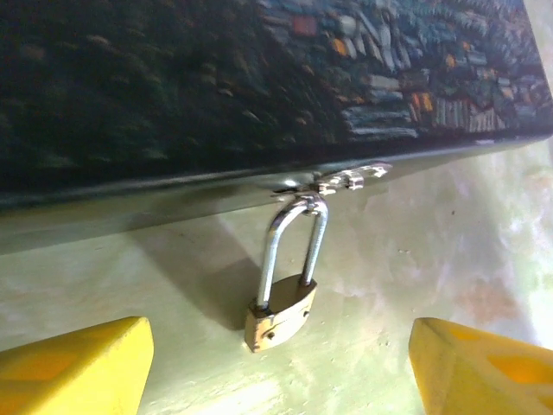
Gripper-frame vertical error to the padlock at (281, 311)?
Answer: 0.023 m down
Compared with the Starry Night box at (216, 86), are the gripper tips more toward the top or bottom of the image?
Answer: Bottom
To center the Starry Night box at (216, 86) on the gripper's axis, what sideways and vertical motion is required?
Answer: 0.012 m left / 0.062 m up
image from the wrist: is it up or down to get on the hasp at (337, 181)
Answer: Up
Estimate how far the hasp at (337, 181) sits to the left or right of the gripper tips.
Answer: 0.014 m right
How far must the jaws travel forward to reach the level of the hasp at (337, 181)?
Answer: Roughly 0.007 m
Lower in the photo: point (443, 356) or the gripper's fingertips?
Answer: Point (443, 356)
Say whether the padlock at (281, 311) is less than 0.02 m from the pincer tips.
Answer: Nope
